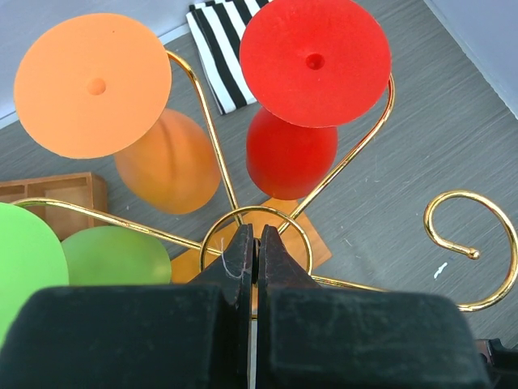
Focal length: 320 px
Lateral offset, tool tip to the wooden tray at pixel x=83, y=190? About 26.0 cm left.
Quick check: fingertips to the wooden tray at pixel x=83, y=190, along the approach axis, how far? 22.1 cm along the approach axis.
